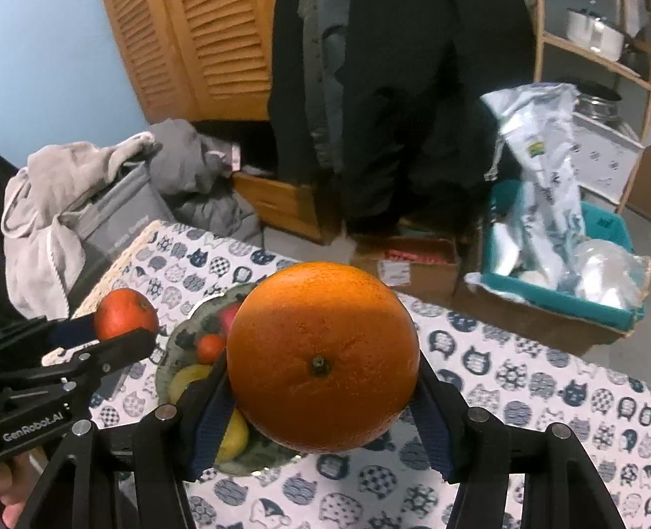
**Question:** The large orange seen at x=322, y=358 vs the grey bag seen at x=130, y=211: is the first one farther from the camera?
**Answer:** no

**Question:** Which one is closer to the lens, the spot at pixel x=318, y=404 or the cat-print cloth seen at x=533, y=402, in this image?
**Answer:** That would be the spot at pixel x=318, y=404.

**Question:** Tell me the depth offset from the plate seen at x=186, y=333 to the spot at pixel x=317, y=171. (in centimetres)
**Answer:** About 25 cm.

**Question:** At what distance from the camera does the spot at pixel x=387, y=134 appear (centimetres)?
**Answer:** I'd estimate 48 cm.

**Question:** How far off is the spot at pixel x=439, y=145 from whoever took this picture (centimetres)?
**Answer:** 53 cm from the camera.

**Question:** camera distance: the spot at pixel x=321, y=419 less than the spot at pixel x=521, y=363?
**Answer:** yes

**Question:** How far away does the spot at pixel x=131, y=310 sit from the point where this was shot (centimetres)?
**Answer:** Somewhere near 16 cm.

